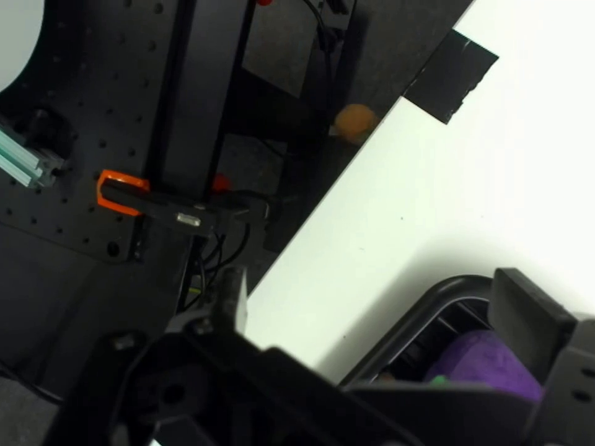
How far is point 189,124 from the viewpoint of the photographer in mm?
328

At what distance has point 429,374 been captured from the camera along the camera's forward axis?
0.906ft

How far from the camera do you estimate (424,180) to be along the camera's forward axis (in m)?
0.304

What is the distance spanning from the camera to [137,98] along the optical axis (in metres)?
0.324

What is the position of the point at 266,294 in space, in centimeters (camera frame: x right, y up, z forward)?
(-2.3, -5.4, 34.2)

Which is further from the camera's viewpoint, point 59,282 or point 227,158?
point 227,158

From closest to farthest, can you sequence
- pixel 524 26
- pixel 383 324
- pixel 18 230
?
pixel 524 26
pixel 383 324
pixel 18 230

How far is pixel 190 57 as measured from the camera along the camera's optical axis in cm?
32.2

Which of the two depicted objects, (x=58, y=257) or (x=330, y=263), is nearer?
(x=330, y=263)

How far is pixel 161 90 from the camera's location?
12.58 inches

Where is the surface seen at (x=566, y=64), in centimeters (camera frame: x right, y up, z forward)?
(15.8, 9.4, 27.6)

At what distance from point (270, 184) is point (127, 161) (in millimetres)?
823

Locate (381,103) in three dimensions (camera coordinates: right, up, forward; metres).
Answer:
(0.196, 0.282, 1.078)

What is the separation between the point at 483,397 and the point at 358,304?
0.231 meters

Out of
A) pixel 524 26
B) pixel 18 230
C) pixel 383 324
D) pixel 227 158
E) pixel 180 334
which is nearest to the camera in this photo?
pixel 180 334

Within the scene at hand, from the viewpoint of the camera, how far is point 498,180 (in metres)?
0.293

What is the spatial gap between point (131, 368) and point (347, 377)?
231 mm

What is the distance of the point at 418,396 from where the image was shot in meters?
0.095

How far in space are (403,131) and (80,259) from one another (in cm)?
27.2

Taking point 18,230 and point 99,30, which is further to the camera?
point 18,230

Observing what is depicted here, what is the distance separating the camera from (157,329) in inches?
13.97

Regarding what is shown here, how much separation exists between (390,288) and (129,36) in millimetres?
256

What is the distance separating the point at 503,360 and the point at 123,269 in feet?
0.900
